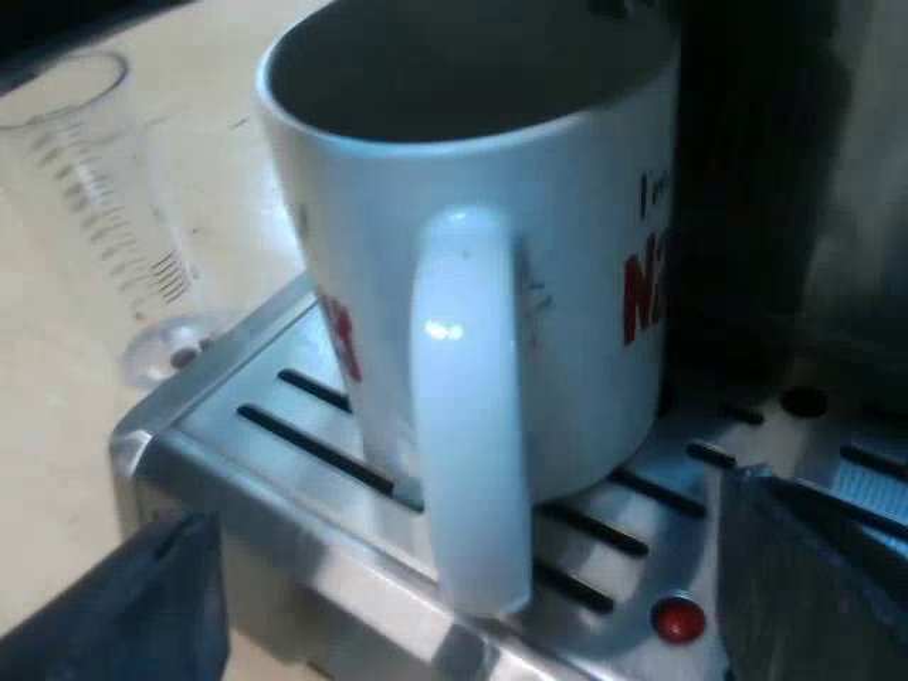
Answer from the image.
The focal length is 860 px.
Prompt: How broad is the handle near (x=464, y=375)?
Response: 1.6 centimetres

Prompt: Length of the handle near (x=464, y=375)?
Response: 7.0 centimetres

Prompt: What depth does the camera see the handle near (x=464, y=375) at?
Response: 13.0 centimetres

Prompt: Is it the mug near (x=474, y=169) or the stainless espresso machine near (x=786, y=375) that's closer to the camera?
Response: the mug

